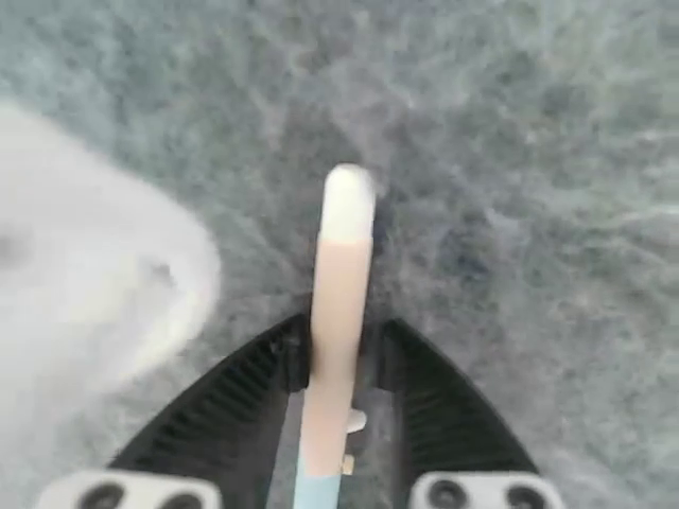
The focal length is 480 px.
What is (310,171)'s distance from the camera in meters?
0.106

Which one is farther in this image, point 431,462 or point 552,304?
point 552,304

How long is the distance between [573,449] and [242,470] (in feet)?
0.303

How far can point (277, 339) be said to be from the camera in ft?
0.382

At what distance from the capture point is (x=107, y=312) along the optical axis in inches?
4.88

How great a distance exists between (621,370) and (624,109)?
64 mm

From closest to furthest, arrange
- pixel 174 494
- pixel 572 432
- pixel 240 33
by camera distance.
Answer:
pixel 174 494
pixel 240 33
pixel 572 432

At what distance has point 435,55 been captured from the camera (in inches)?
3.81

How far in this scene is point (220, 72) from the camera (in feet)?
0.329

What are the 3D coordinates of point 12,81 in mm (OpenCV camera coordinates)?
(-73, -38, 104)

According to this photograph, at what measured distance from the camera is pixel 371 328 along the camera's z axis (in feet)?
0.383

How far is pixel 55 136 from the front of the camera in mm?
108

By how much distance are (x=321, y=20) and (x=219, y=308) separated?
70 mm

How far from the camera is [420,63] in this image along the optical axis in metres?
0.097

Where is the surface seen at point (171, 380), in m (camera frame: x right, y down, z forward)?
(-0.048, 0.034, 0.130)

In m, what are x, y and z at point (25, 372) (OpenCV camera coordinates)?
(-0.089, 0.032, 0.131)

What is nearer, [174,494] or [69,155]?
[174,494]

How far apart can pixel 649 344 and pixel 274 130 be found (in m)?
0.103

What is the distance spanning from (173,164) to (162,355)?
0.052 meters

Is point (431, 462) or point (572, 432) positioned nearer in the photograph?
point (431, 462)

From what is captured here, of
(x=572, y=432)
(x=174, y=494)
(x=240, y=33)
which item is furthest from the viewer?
(x=572, y=432)

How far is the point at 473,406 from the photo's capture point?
9.6cm

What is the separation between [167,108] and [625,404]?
0.437 ft
